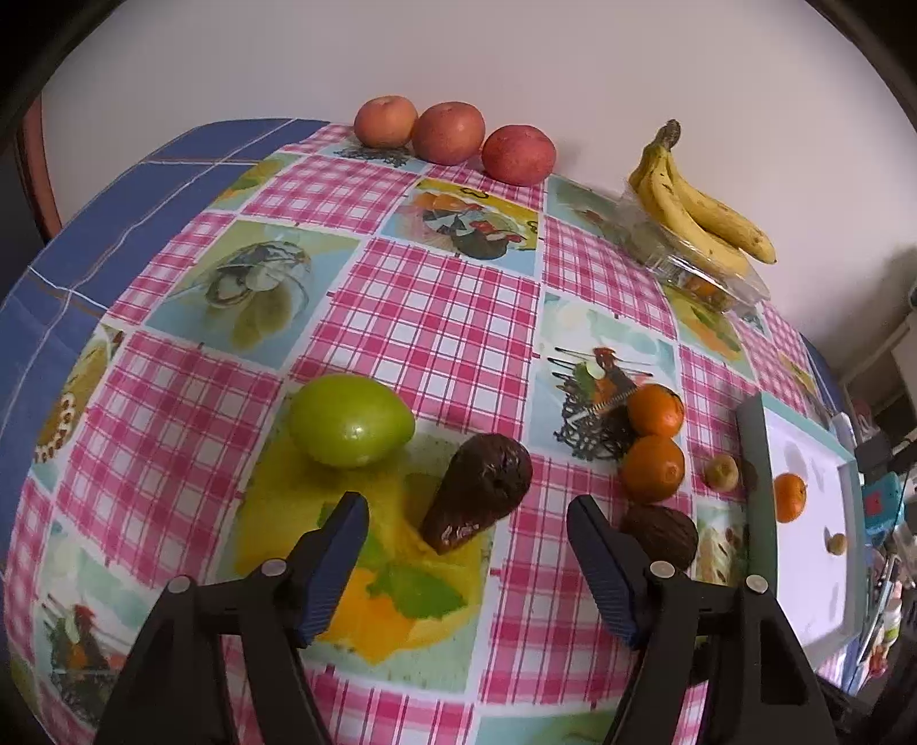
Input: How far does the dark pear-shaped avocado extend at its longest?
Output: Around 50 mm.
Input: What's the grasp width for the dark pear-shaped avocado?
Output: Around 31 mm.
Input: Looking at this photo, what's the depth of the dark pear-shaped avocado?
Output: Around 133 mm.
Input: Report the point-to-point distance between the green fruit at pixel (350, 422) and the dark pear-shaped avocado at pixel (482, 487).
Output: Around 56 mm.
